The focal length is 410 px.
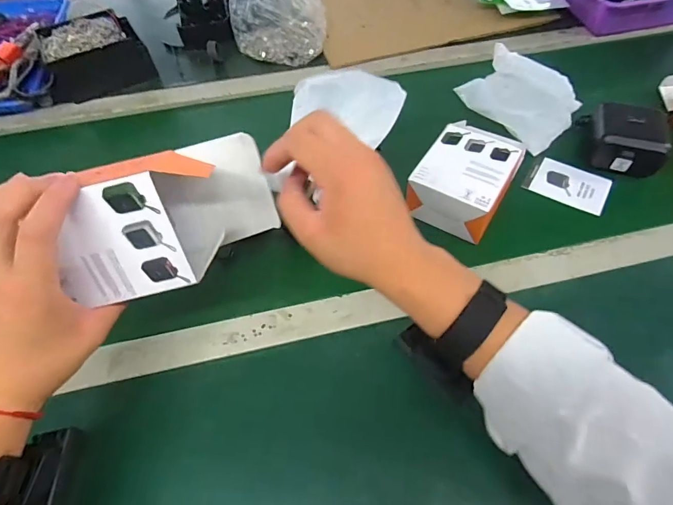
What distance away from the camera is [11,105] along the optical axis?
2.167ft

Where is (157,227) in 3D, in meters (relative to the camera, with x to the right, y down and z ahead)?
(-0.135, -0.020, 0.319)

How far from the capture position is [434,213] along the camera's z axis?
471 mm

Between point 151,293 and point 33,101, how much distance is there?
1.770 ft

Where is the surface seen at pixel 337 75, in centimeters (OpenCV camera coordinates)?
(0.2, -20.8, 46.9)

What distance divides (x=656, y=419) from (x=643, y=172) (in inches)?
15.75

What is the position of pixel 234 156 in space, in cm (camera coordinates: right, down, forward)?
(-9.1, -8.7, 37.2)

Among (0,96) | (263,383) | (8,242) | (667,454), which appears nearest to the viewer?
(667,454)

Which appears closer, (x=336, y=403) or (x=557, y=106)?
(x=336, y=403)

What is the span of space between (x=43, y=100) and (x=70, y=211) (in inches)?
20.23

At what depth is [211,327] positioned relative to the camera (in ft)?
1.425

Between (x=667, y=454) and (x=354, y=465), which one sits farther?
(x=354, y=465)

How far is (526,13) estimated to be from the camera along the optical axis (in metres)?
0.723

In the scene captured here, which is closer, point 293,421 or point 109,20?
point 293,421

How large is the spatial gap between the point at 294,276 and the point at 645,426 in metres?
0.337

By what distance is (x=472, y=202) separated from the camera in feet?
1.420

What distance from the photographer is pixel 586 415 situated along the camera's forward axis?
230mm

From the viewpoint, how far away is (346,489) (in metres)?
0.350

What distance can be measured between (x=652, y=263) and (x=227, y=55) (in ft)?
2.367

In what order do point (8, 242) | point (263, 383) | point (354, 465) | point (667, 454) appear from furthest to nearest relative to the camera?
point (263, 383)
point (354, 465)
point (8, 242)
point (667, 454)

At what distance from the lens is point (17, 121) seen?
0.680 metres

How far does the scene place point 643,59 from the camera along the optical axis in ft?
2.418

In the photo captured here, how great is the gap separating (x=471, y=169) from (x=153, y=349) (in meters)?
0.390
